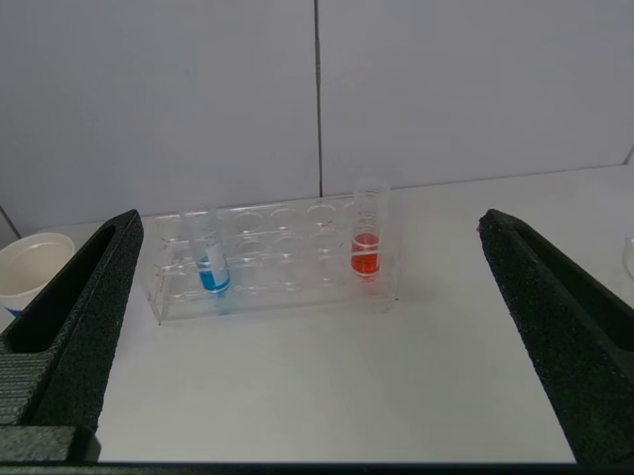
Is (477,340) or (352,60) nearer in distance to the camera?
(477,340)

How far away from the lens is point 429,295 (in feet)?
1.457

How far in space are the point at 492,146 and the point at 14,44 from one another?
0.544 meters

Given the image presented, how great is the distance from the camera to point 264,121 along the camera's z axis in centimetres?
48.2

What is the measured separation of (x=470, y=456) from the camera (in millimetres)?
326

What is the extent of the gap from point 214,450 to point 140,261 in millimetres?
252

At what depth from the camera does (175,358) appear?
1.282ft

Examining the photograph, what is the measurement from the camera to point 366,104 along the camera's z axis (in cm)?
48.5

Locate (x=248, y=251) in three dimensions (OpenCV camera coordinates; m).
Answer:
(-0.079, 0.016, 0.485)

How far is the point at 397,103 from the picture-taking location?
489mm

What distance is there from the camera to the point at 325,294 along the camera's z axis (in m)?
0.444

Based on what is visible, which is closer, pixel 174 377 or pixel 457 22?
pixel 174 377

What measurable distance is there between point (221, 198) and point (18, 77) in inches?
10.16

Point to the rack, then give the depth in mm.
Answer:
(281, 267), 468 mm

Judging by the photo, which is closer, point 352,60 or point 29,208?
point 352,60

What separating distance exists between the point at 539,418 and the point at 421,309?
0.428ft

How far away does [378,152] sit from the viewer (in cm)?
53.2

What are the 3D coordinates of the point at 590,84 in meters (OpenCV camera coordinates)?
(0.305, -0.171, 0.503)
